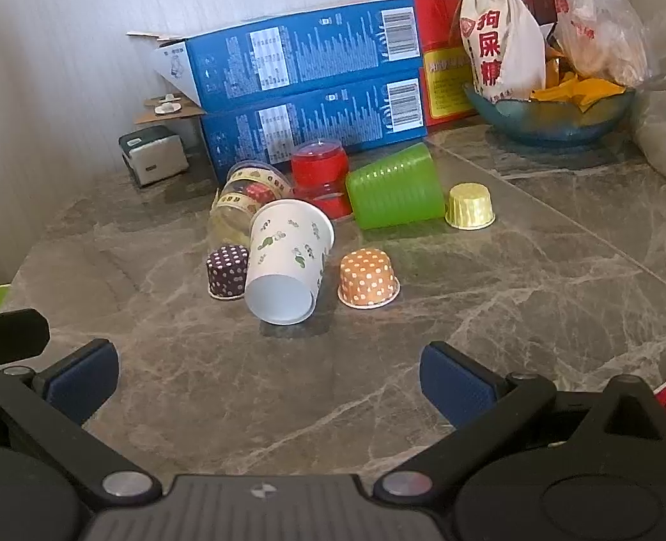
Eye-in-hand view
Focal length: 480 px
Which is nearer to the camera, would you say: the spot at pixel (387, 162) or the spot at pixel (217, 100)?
The spot at pixel (387, 162)

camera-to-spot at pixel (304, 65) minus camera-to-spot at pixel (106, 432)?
~29.0 cm

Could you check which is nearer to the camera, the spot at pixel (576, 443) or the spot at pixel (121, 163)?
The spot at pixel (576, 443)

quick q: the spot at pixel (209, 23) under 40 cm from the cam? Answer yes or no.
No

